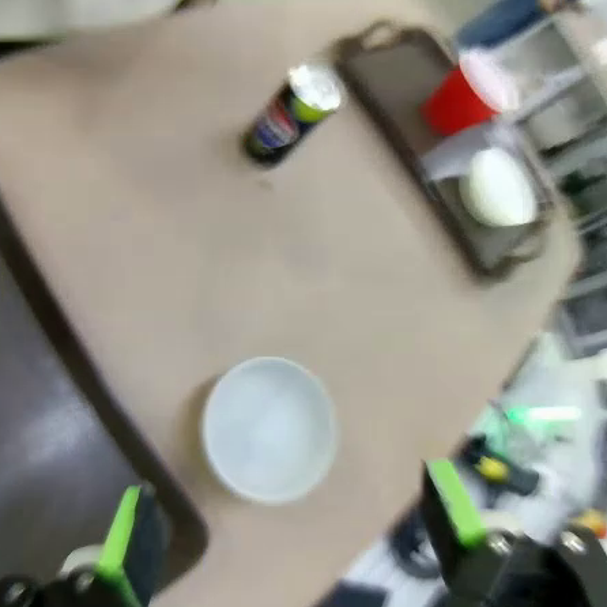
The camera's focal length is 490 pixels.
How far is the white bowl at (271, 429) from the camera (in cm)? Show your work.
Physical size ≈ 11.6 cm
Opposite edges: (268, 357), (268, 504)
Apparent size = 504 - 357 = 147 px
Depth = focal length · physical size / apparent size = 490 · 11.6 / 147 = 38.7 cm
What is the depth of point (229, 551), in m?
0.371
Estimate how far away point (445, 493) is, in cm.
11.8
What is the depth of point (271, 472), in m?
0.392
